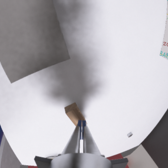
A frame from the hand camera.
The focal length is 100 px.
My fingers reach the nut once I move 166 mm right, 130 mm down and 113 mm forward.
